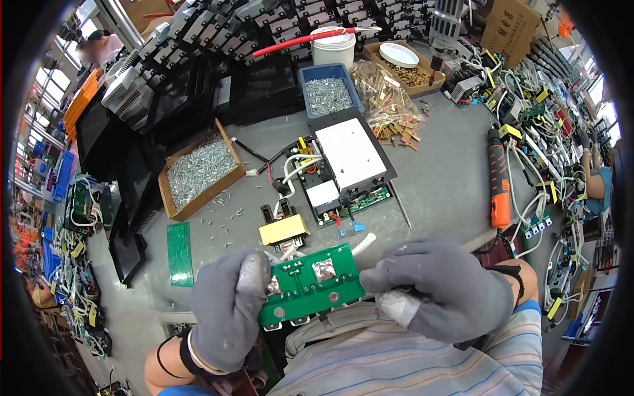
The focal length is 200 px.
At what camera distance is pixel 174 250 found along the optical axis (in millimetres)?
311

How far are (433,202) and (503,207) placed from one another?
16.3 centimetres

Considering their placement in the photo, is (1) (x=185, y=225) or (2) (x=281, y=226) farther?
(1) (x=185, y=225)

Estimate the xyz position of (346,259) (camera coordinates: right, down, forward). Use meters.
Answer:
(0.022, 0.048, 0.149)

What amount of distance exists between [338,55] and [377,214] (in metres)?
0.327

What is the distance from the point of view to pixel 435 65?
224 millimetres

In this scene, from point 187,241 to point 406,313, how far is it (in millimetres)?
368

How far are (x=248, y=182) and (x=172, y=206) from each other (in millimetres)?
164

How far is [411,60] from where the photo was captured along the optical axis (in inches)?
14.51

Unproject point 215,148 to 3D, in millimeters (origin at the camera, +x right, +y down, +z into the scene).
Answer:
(-198, -95, 354)

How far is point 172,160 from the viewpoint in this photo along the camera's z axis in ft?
1.124

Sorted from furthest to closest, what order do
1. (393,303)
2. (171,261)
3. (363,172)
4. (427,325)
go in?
(171,261) > (363,172) > (393,303) > (427,325)

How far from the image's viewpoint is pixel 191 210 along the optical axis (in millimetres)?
312

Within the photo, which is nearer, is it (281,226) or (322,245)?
(281,226)

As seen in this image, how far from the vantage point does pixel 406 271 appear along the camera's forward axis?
4.37 inches

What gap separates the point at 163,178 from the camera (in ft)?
1.064

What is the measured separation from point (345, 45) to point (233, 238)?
0.427 m

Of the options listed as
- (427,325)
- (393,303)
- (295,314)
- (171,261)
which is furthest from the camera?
(171,261)

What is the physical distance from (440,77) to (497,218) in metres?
0.342

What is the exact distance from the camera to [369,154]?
0.245 metres

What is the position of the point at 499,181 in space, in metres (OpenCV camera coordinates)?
(0.367, -0.031, 0.282)

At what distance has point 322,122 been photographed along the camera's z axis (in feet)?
0.945

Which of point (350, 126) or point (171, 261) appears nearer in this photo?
point (350, 126)
